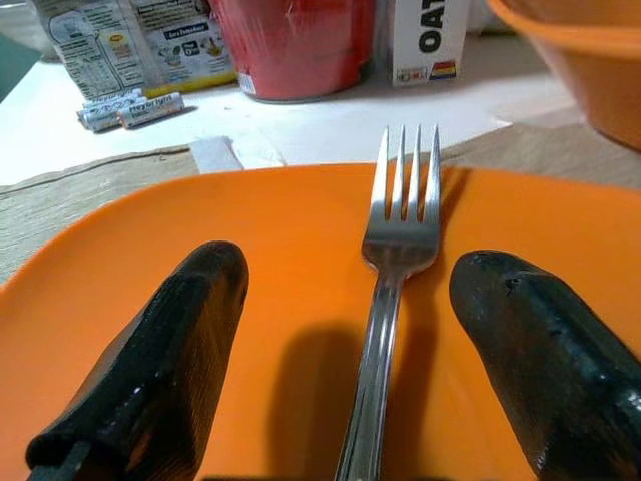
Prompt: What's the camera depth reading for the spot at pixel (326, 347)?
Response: 113 mm.

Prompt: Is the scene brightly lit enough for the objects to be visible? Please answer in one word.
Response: Yes

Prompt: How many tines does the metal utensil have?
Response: The utensil has four tines.

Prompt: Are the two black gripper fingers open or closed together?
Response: The two black gripper fingers are open.

